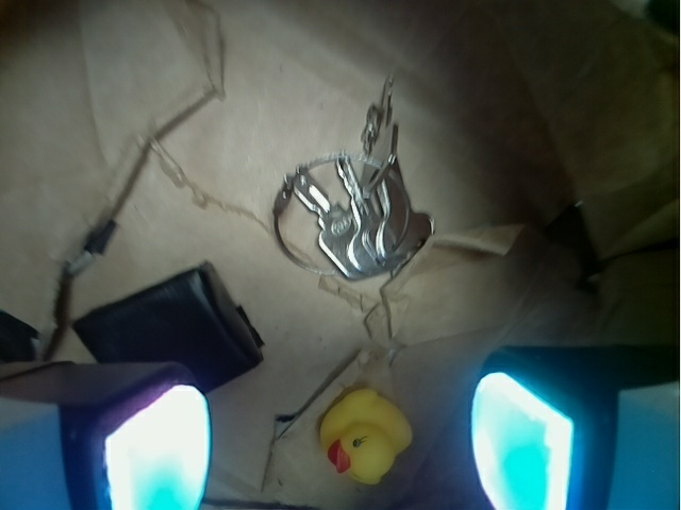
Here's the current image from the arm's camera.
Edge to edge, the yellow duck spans 3.0cm.
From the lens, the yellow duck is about 12.4cm away.
